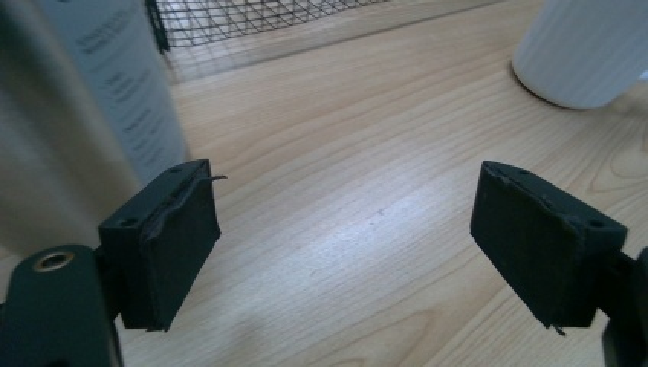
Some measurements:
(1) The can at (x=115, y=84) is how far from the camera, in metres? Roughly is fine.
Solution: 0.10 metres
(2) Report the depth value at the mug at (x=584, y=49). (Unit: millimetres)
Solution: 218 millimetres
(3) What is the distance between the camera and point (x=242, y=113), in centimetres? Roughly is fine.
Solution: 21 centimetres
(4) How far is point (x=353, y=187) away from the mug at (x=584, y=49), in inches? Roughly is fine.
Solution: 7 inches
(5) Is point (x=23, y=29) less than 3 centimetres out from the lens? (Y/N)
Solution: N
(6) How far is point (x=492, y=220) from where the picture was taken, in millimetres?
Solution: 90 millimetres
